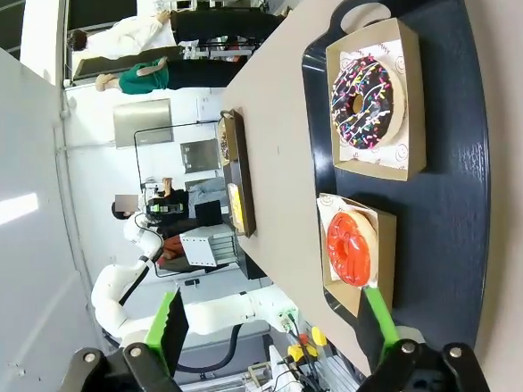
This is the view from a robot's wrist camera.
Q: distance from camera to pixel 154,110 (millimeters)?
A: 4148 millimeters
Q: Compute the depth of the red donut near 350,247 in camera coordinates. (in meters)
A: 0.371 meters
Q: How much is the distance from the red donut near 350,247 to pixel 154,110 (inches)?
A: 168.0 inches
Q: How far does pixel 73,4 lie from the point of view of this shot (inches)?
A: 133.5 inches
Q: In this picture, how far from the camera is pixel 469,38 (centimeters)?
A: 19.7 centimeters
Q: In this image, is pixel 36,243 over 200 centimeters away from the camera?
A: Yes
